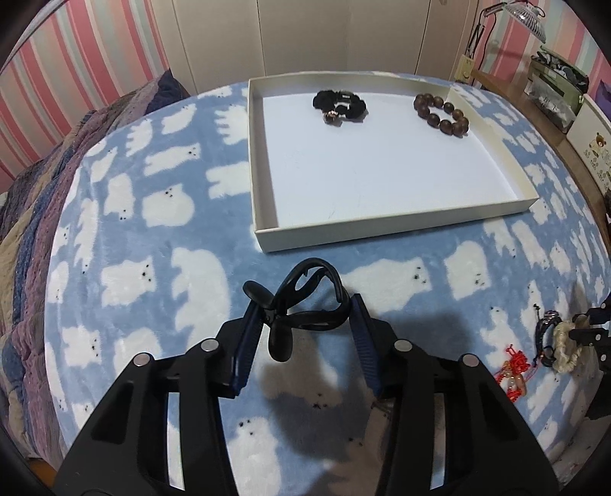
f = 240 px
What's the camera's distance to point (167, 384)?
about 6.0 centimeters
Compare the depth of point (422, 77) and point (309, 123); which is closer to the camera?
point (309, 123)
How far away does point (233, 57) sit from the point where this was shot?
about 72.3 centimeters
does point (438, 127) exceed 10 centimeters in distance from the camera
yes
Depth of point (449, 106) from the viewer?
about 27.4 centimeters
What distance is point (189, 118) from the camera at?
about 26.2 centimeters
